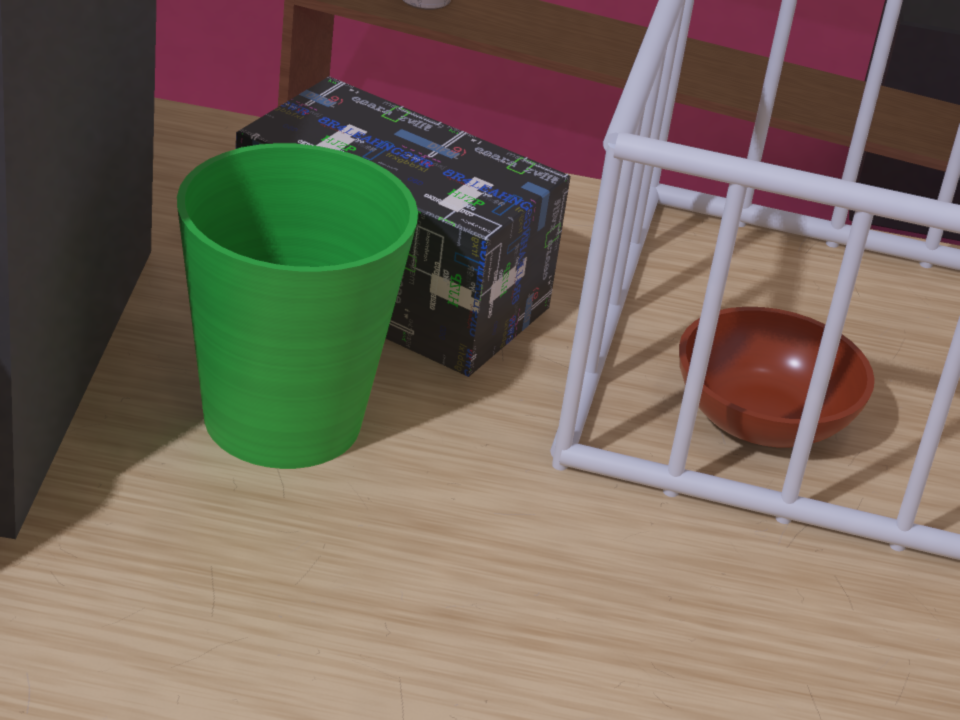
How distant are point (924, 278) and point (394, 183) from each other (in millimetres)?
307

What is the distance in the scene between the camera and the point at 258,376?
755 mm

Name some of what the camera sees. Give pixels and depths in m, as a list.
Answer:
- cup [284, 320]: 0.734 m

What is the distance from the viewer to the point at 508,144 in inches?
113.86

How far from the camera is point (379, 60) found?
3055 mm

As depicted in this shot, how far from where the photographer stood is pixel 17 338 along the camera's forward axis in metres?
0.694

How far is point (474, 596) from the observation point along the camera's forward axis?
2.430 feet

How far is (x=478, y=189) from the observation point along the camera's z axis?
0.840m

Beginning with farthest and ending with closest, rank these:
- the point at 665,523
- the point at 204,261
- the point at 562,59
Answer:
the point at 562,59 > the point at 665,523 > the point at 204,261

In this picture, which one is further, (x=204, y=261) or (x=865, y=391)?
(x=865, y=391)

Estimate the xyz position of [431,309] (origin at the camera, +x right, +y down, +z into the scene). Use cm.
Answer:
(-2.0, -2.1, 84.3)

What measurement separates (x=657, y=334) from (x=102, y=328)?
24.3 cm

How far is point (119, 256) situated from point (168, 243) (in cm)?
7.3

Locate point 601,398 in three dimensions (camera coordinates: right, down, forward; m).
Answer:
(0.051, 0.016, 0.849)

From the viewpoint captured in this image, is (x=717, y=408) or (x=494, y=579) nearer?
(x=494, y=579)

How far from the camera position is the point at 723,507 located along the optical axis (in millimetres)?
800

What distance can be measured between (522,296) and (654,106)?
0.101 metres

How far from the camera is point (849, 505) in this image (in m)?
0.810
